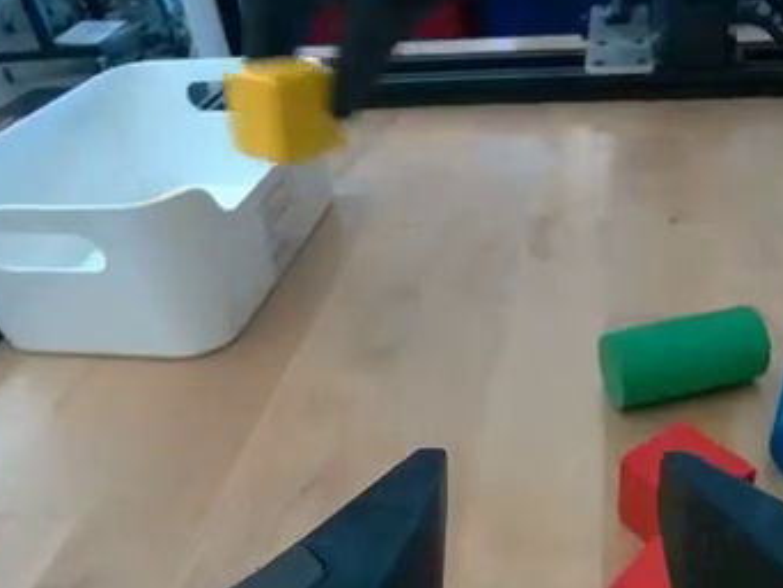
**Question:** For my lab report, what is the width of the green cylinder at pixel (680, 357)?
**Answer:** Close to 3.0 cm.

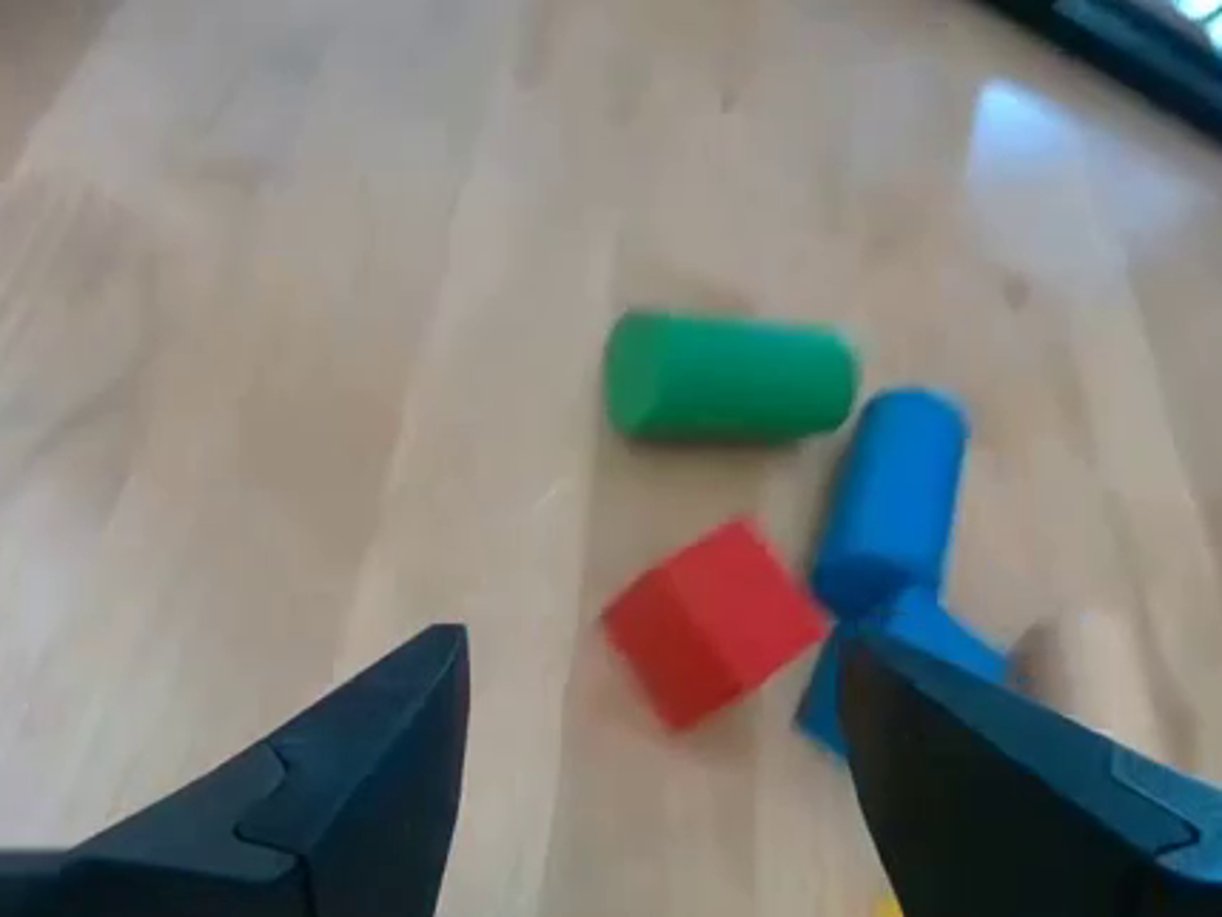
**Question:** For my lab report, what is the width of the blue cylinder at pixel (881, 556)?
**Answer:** Close to 2.8 cm.

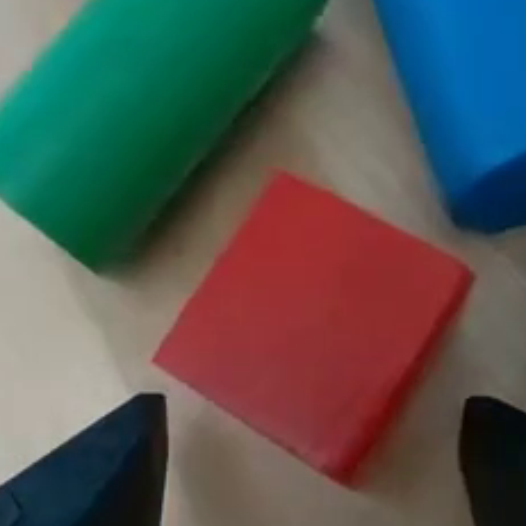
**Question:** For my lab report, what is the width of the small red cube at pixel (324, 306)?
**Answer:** Close to 2.8 cm.

